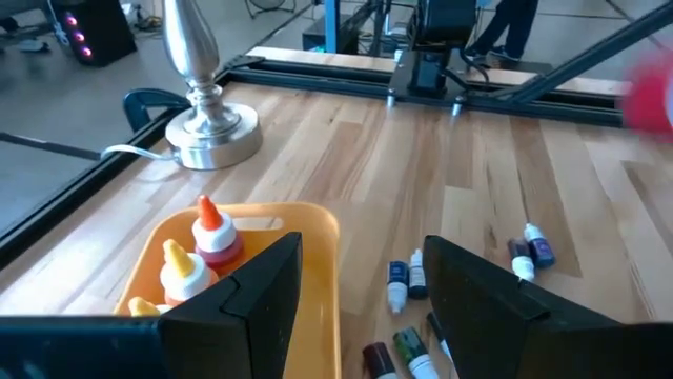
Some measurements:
Would a move to the left bring the gripper in line with the orange tray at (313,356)?
Answer: Yes.
Current distance from fingertips to the bottle at (414,293)? (in mm)
Answer: 206
How much more forward travel do the fingers need to be level with the orange tray? (in mm)
Answer: 108
